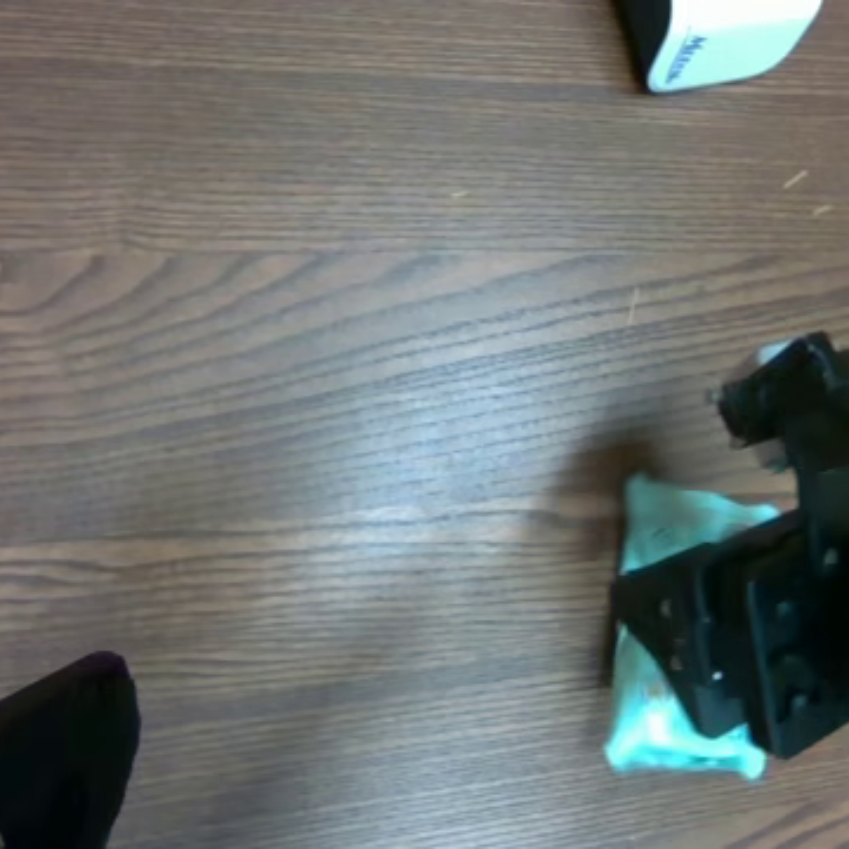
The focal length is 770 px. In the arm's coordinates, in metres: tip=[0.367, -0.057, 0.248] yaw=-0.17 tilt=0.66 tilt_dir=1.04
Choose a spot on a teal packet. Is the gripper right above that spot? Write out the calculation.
Teal packet: at (675, 517)
Going straight down, the gripper lands at: (366, 589)
Gap right in the image ≈ 0.146 m
Gap up in the image ≈ 0.033 m
Image right, in the arm's axes = (cos(yaw), sin(yaw)) = (cos(-0.17), sin(-0.17)) = (0.986, -0.169)
Image up, in the arm's axes = (-sin(yaw), cos(yaw)) = (0.169, 0.986)
Move = gap right × image right + gap up × image up = 0.146 × (0.986, -0.169) + 0.033 × (0.169, 0.986) = (0.150, 0.008) m
Target = tip + move = (0.367, -0.057) + (0.150, 0.008) = (0.517, -0.049) m
Distance to move = √(0.150² + 0.008²) = 0.150 m
Lined up (within 0.02 m)? 0.150 ≥ 0.02, so no
